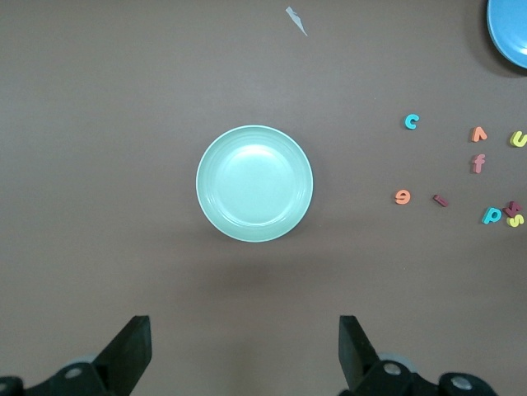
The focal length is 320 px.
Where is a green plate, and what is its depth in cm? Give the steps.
Pixel: (255, 176)
Edge pixels: (254, 125), (254, 242)
Apparent size = 242 - 125 = 117 px
Real size ≈ 19.6 cm
Distance from the camera = focal length * real size / apparent size = 320 * 19.6 / 117 = 53.6 cm
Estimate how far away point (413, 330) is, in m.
0.601
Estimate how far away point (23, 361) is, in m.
0.607
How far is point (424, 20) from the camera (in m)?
0.525
